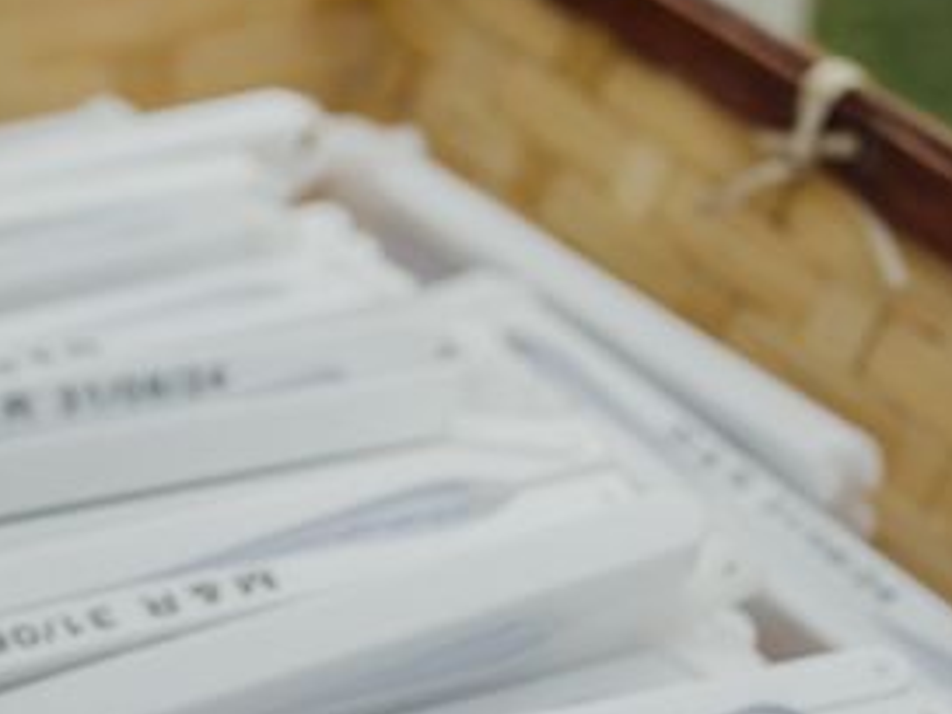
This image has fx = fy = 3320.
line length the twine tie on basket seen at (817, 155) to the spot at (715, 36) - 4.0 cm
measured distance the spot at (894, 365) to the spot at (852, 124) - 5.1 cm
the twine tie on basket seen at (817, 155) camera depth - 68.9 cm
depth reading for the spot at (894, 365) - 69.0 cm
the spot at (852, 124) distance from viewpoint - 68.2 cm
the spot at (201, 243) depth (from camera) - 69.6 cm
camera depth of the spot at (715, 36) - 70.9 cm
